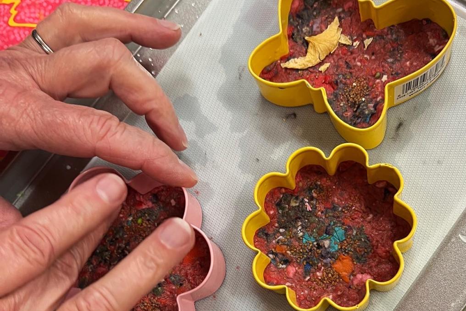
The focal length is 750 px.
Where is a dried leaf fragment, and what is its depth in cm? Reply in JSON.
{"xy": [317, 48], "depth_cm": 28.9}
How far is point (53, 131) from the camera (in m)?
0.260
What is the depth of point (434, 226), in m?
0.285
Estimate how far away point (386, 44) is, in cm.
28.9
